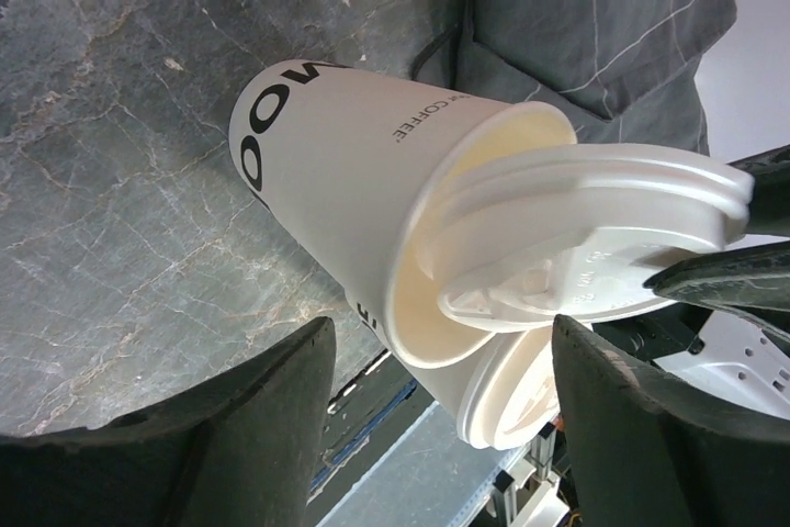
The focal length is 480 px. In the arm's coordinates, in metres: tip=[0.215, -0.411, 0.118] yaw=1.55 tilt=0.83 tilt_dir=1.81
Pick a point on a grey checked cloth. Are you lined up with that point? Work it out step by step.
Grey checked cloth: pixel (599, 57)
Going straight down, the gripper lands at: (261, 200)
Error right in the image ≈ 0.183 m
Error up in the image ≈ 0.032 m
Image right, in the arm's axes = (cos(yaw), sin(yaw)) = (cos(1.55), sin(1.55)) = (0.021, 1.000)
Image up, in the arm's axes = (-sin(yaw), cos(yaw)) = (-1.000, 0.021)
Move = error right × image right + error up × image up = 0.183 × (0.021, 1.000) + 0.032 × (-1.000, 0.021) = (-0.028, 0.184) m
Goal = tip + move = (0.215, -0.411) + (-0.028, 0.184) = (0.187, -0.227) m
Length of the move = √((-0.028)² + 0.184²) = 0.186 m
Lined up (within 0.02 m)? 0.186 ≥ 0.02, so no
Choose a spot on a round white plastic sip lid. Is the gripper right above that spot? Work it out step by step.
Round white plastic sip lid: pixel (564, 222)
Going straight down, the gripper lands at: (261, 200)
Error right in the image ≈ 0.004 m
Error up in the image ≈ 0.052 m (measured parallel to the ground, though from here the point appears below the landing spot)
Image right, in the arm's axes = (cos(yaw), sin(yaw)) = (cos(1.55), sin(1.55)) = (0.021, 1.000)
Image up, in the arm's axes = (-sin(yaw), cos(yaw)) = (-1.000, 0.021)
Move = error right × image right + error up × image up = 0.004 × (0.021, 1.000) + 0.052 × (-1.000, 0.021) = (-0.052, 0.005) m
Goal = tip + move = (0.215, -0.411) + (-0.052, 0.005) = (0.163, -0.406) m
Length of the move = √((-0.052)² + 0.005²) = 0.052 m
Lined up (within 0.02 m)? 0.052 ≥ 0.02, so no
